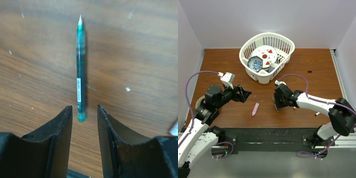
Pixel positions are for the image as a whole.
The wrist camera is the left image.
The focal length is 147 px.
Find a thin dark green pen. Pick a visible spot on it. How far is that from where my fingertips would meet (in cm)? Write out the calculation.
Where the fingertips would meet: at (84, 108), depth ≈ 14.9 cm
Thin dark green pen: at (80, 71), depth ≈ 16.7 cm
Ahead = object depth − fingertip depth = 16.7 − 14.9 = 1.8 cm
Right of the fingertips ≈ -0.5 cm
Down from the fingertips ≈ -4.1 cm
Straight-line distance = √(ahead² + right² + down²) = √(1.8² + (-0.5)² + (-4.1)²) = 4.5 cm
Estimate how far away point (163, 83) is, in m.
0.162
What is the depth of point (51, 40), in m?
0.166
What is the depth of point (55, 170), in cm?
7.0
